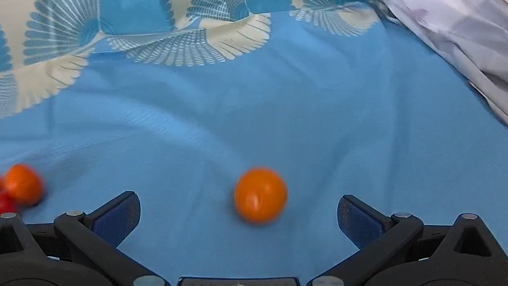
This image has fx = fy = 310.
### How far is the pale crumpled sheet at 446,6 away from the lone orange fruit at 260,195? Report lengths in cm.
52.0 centimeters.

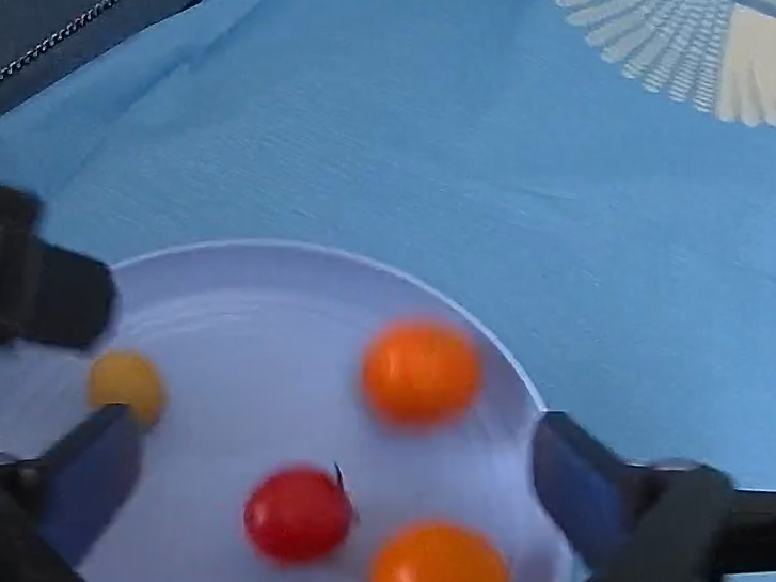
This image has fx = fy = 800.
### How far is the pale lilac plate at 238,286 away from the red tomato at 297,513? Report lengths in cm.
9.8 centimeters.

